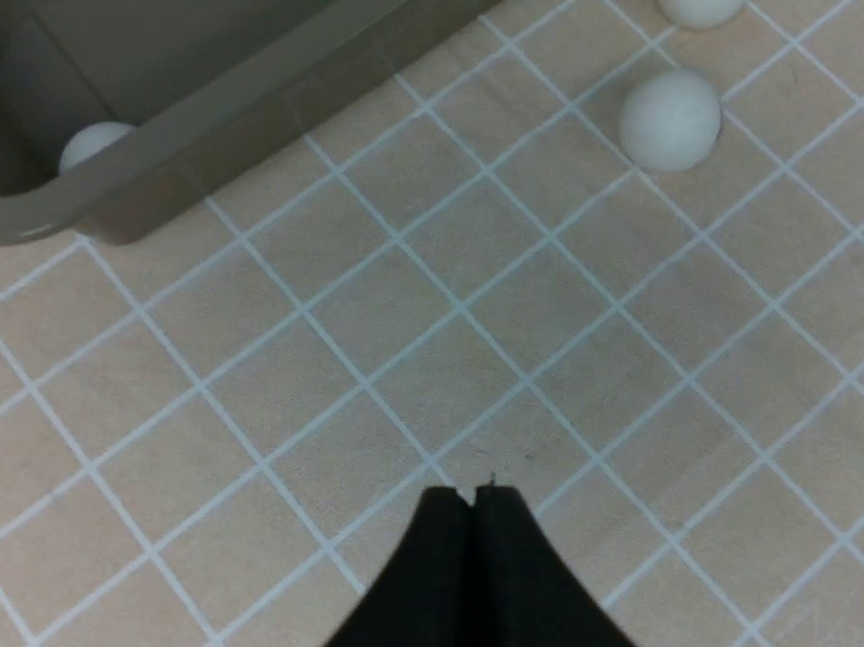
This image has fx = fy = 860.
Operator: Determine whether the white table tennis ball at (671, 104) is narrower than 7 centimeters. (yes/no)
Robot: yes
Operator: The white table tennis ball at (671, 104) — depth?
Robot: about 0.33 meters
